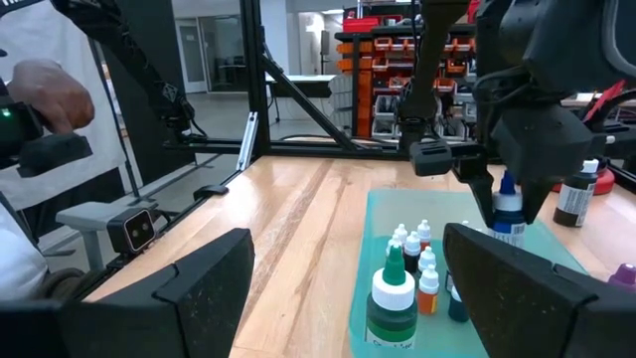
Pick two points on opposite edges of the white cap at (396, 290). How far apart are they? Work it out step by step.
True size ≈ 2.8 cm
Endpoints: (372, 288), (413, 292)
Size in the image = √((413 - 372)² + (292 - 288)²) = 41 px
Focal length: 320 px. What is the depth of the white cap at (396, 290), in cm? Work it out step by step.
Depth = focal length × true size / size in the image = 320 × 2.8 / 41 = 21.9 cm
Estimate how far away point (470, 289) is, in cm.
9.1
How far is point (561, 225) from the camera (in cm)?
45.0
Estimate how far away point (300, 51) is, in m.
4.24
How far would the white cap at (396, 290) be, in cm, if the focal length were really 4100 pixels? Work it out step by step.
Depth = focal length × true size / size in the image = 4100 × 2.8 / 41 = 280.0 cm
